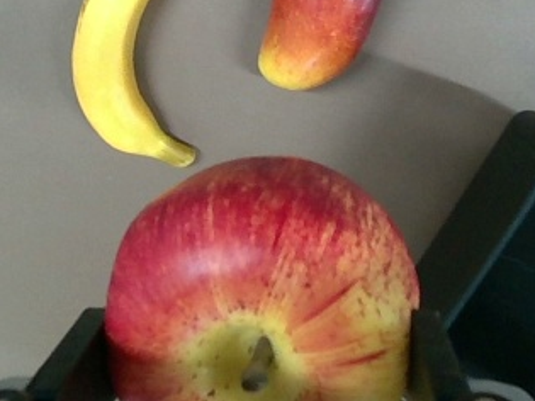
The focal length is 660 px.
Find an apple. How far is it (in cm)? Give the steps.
Position in the image: (262, 316)
Endpoints: (109, 295), (408, 343)
Size in pixels = √((408 - 109)² + (343 - 295)²) = 303 px
Actual size ≈ 6.4 cm
Distance = focal length × actual size / size in pixels = 660 × 6.4 / 303 = 13.9 cm
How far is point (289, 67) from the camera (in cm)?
41.5
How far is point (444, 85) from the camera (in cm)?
46.2
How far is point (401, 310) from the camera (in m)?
0.137
